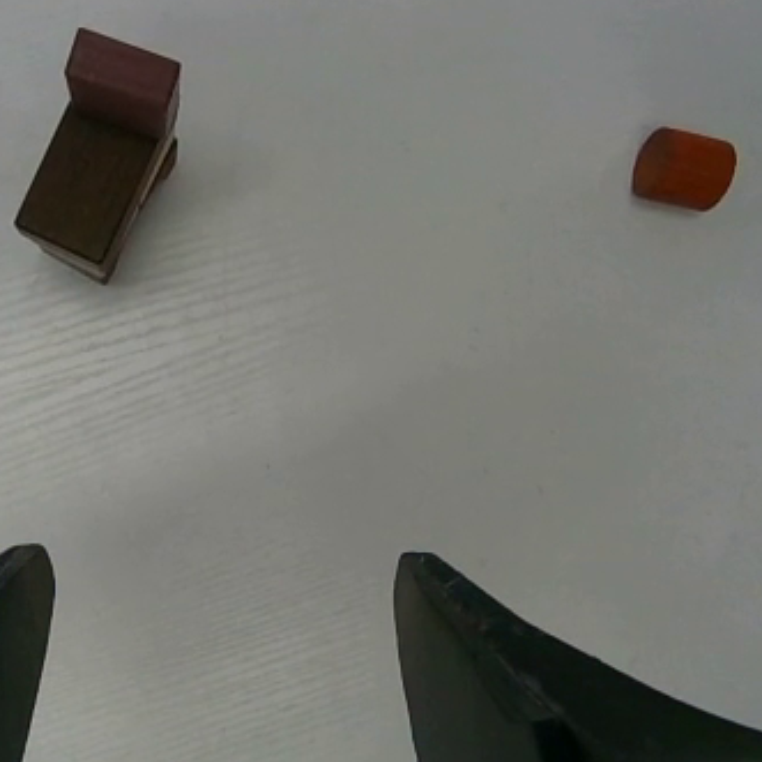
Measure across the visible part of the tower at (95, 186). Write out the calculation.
Actual size ≈ 6.8 cm
Edges: (70, 265), (139, 50)
Size in the image = √((139 - 70)² + (265 - 50)²) = 226 px
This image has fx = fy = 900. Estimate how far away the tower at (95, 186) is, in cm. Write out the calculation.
Depth = focal length · actual size / size in the image = 900 · 6.8 / 226 = 27.1 cm
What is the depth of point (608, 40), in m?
0.381
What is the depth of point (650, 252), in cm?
38.7
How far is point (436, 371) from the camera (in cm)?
38.0
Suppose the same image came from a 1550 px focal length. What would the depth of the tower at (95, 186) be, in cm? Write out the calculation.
Depth = focal length · actual size / size in the image = 1550 · 6.8 / 226 = 46.6 cm
